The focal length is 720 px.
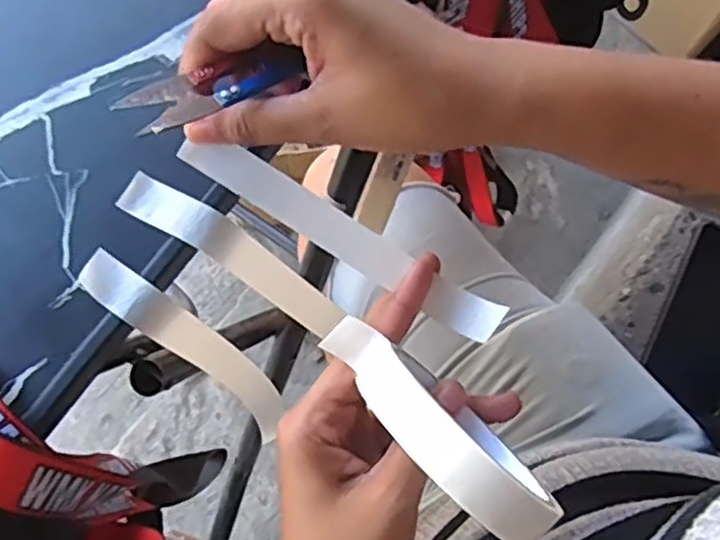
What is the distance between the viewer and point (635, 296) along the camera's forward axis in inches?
26.45

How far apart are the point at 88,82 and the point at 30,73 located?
28mm

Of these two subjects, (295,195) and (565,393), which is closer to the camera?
(295,195)

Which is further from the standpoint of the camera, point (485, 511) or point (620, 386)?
point (620, 386)

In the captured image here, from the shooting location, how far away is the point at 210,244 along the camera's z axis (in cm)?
30.7

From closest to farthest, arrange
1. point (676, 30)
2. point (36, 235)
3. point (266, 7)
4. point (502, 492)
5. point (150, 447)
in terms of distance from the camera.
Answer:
point (502, 492) < point (266, 7) < point (36, 235) < point (150, 447) < point (676, 30)

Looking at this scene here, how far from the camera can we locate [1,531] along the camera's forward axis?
299 mm

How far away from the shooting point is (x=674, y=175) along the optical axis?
306 millimetres

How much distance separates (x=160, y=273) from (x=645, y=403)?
361 millimetres

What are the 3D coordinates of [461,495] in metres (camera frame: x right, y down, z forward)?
(0.033, 0.074, 0.234)

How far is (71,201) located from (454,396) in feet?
0.611

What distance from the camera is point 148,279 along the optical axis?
0.299 metres

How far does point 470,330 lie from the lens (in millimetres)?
309

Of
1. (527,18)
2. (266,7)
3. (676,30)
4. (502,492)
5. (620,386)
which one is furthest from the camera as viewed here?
(676,30)

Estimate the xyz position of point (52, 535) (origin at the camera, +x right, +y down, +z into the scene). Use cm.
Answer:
(-14.2, 12.3, 33.2)

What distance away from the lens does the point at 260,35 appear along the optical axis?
0.904ft

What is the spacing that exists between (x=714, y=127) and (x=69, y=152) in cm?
27.5

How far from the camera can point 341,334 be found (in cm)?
29.0

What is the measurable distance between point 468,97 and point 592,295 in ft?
1.627

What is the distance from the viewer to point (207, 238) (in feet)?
1.006

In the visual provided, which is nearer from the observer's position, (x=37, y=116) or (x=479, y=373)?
(x=37, y=116)

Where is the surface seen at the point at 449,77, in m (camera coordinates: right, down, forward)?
(0.034, -0.074, 0.275)

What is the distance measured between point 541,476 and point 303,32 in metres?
0.257
